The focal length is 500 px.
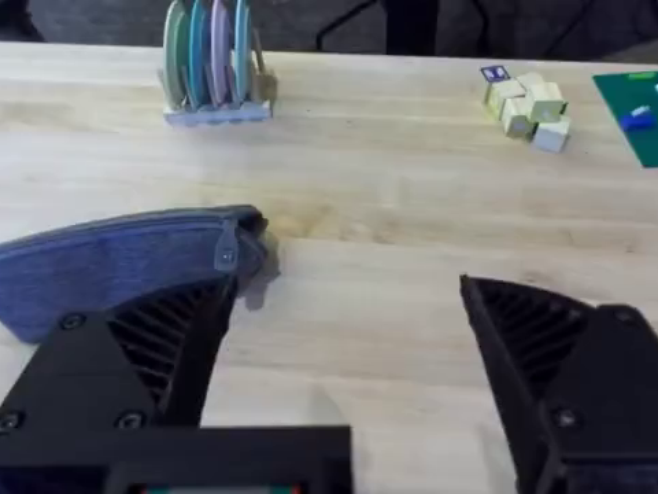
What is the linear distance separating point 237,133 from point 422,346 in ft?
1.09

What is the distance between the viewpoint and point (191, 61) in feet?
1.75

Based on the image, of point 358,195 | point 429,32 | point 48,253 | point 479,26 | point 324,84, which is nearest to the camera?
point 48,253

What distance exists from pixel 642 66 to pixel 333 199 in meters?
0.45

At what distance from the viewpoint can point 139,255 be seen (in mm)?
406

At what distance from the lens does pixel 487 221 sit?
49.5cm

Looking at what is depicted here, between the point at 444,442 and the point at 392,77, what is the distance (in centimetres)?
45.2

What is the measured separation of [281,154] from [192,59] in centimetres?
13.5

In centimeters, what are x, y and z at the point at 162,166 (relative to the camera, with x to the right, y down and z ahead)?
(-18.6, -9.0, 56.6)

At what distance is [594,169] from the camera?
0.53 m

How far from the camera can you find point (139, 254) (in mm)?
405

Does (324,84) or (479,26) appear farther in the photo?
(479,26)

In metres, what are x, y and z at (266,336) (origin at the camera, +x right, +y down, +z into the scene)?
(-0.054, 0.078, 0.436)

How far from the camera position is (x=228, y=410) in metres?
0.40

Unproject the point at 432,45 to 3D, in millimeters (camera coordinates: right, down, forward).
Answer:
(331, -644, 1586)

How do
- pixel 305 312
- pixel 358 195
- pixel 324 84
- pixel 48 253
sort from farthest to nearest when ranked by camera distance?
pixel 324 84 > pixel 358 195 > pixel 305 312 > pixel 48 253

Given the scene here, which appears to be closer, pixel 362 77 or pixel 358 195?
pixel 358 195

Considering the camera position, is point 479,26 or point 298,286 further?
point 479,26

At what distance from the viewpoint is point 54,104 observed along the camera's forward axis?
0.64 meters

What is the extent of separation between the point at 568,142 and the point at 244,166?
364 millimetres

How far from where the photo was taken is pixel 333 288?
461 millimetres

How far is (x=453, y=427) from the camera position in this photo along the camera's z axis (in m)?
0.38

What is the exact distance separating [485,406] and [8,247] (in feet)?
1.26
